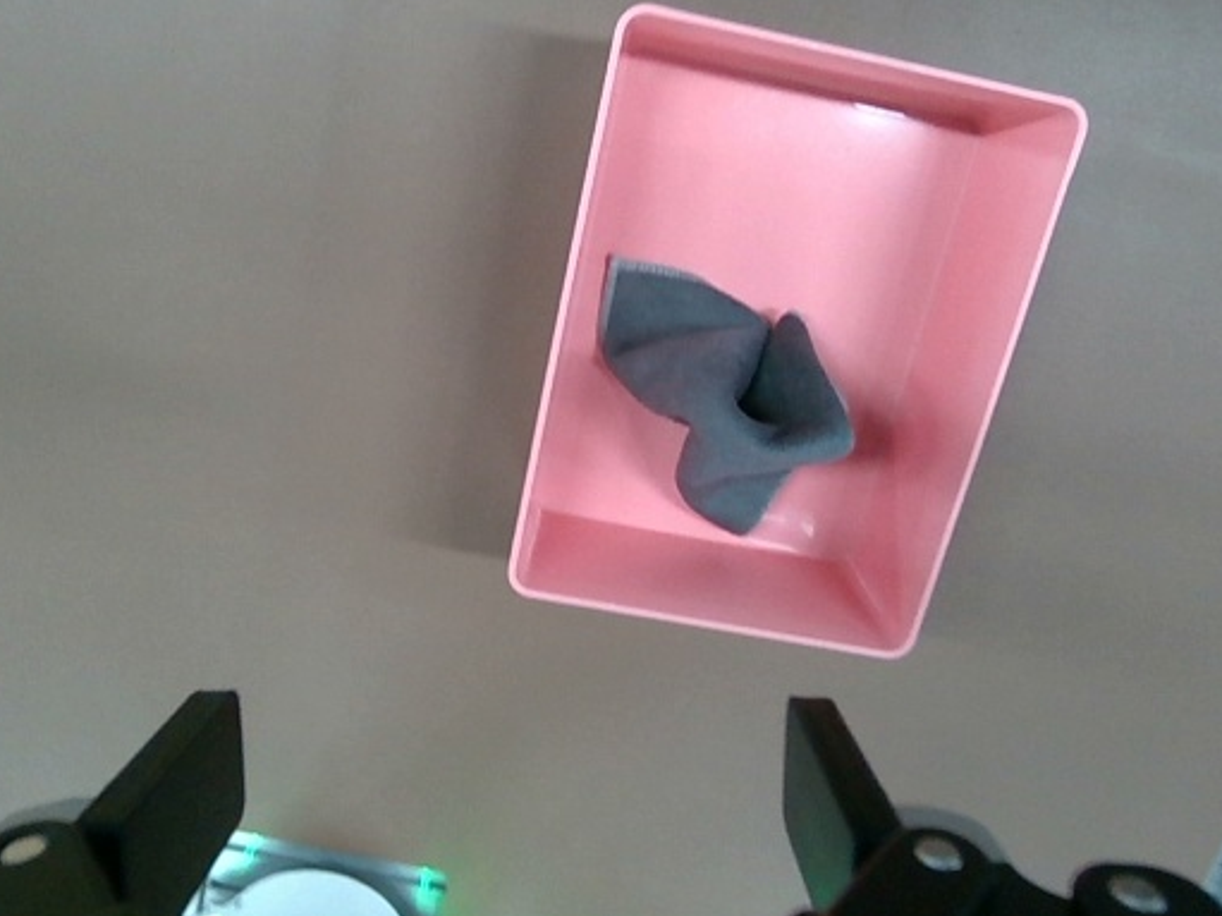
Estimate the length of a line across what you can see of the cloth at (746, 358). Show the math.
Real size ≈ 10.6 cm
Edge pixels: (655, 411), (805, 325)
Size in the image = √((805 - 655)² + (411 - 325)²) = 173 px
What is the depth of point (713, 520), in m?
0.593
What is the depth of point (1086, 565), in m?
0.638
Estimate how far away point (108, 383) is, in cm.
59.1
